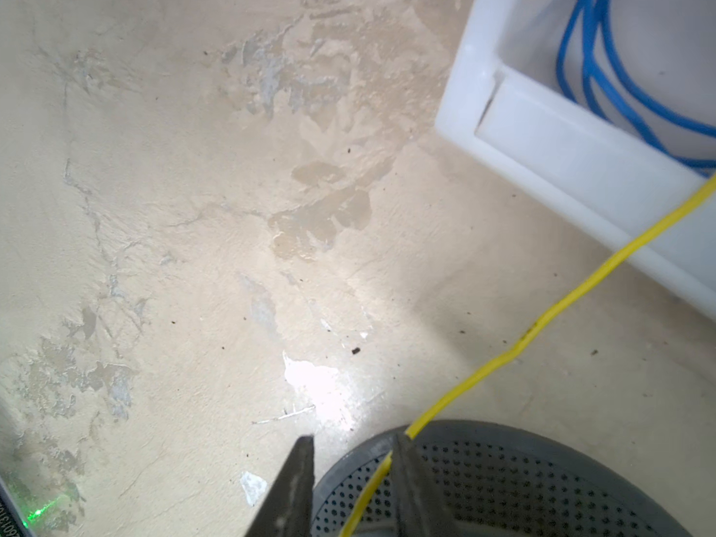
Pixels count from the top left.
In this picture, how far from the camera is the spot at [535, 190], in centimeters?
Approximately 11.1 cm
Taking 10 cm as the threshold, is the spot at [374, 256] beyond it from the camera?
Yes
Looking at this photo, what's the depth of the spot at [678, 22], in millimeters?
Approximately 120 mm
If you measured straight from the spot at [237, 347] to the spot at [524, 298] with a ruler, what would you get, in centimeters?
Approximately 14.9 cm
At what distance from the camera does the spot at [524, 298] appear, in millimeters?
Approximately 140 mm
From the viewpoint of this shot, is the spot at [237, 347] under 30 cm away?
Yes
